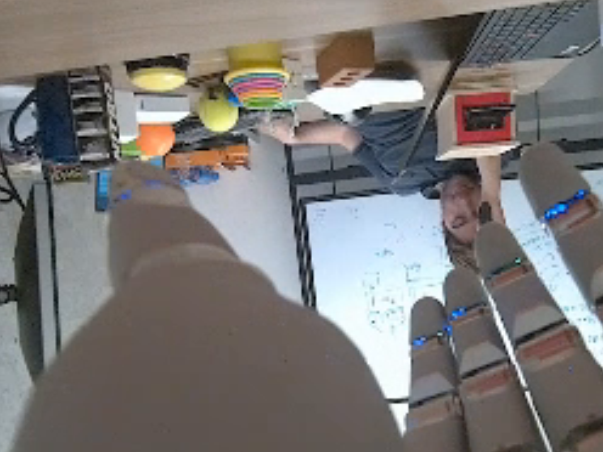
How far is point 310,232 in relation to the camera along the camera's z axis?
212.5 cm

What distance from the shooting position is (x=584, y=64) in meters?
2.044

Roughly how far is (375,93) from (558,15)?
36.4 centimetres

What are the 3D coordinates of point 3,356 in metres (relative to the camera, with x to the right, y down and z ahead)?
(-0.805, 0.341, 1.556)

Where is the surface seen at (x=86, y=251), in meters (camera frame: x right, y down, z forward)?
(-0.766, 0.105, 2.087)

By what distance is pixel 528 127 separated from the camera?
209.3cm

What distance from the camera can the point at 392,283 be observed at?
2.068 meters

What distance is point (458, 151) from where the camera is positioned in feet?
3.856

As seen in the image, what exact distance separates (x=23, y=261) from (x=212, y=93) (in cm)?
42.3

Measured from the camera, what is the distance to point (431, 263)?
204.1 centimetres

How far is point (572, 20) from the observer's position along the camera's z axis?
2.434ft

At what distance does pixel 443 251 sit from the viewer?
79.97 inches

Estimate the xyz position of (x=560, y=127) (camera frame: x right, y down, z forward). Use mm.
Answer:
(1006, -341, 2053)

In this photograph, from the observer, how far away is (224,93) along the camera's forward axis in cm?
95.0

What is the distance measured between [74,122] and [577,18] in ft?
2.223
